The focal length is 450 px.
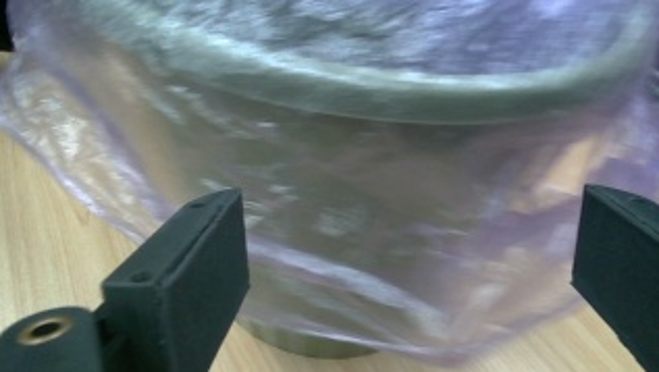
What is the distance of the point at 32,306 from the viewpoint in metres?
0.27

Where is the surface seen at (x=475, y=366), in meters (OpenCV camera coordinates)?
(0.086, 0.106, 0.260)

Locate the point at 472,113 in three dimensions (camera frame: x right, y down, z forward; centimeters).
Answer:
(4.1, -2.1, 12.5)

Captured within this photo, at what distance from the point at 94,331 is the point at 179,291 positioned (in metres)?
0.01

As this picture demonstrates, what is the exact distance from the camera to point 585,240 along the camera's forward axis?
0.09 m

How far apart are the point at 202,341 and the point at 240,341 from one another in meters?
0.20

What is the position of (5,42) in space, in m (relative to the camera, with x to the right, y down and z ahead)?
(-0.262, -0.117, 0.389)

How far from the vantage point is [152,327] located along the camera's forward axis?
0.07 m

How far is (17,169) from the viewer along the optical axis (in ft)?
1.12

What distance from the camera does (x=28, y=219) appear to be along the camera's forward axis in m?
0.31

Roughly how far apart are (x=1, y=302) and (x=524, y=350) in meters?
0.30

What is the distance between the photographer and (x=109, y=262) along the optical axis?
0.29 m

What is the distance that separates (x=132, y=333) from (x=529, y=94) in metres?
0.11

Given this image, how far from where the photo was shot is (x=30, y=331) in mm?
63

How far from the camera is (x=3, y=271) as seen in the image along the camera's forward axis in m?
0.28

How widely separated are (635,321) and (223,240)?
7.8cm

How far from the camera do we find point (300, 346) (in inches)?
10.00
